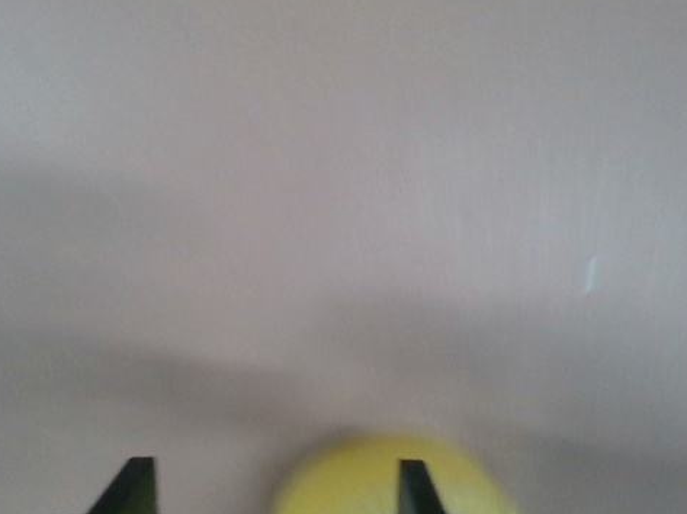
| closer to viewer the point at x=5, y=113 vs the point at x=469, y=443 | The point at x=5, y=113. |
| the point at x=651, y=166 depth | 10.0in. |
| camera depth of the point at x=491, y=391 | 10.0in. |
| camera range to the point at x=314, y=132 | 9.3in. |
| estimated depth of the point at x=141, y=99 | 8.9in. |
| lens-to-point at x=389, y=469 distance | 8.9in. |
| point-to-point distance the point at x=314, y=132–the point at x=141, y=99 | 2.8in. |
